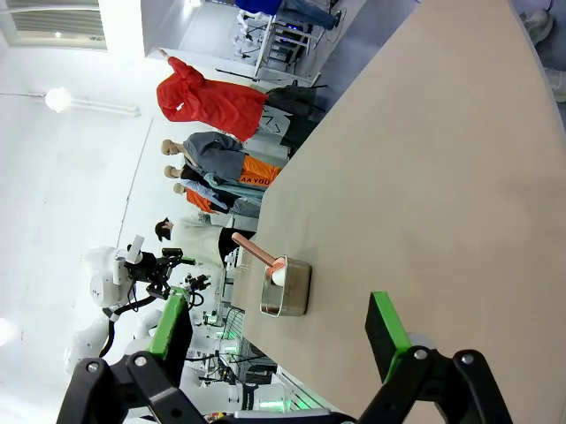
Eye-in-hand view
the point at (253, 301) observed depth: 3.7 feet
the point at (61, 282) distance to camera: 12.0 feet
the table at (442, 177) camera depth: 1.0 feet
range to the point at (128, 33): 10.0 feet
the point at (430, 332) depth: 0.9 feet
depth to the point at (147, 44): 10.9 feet
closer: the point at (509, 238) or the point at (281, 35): The point at (509, 238)
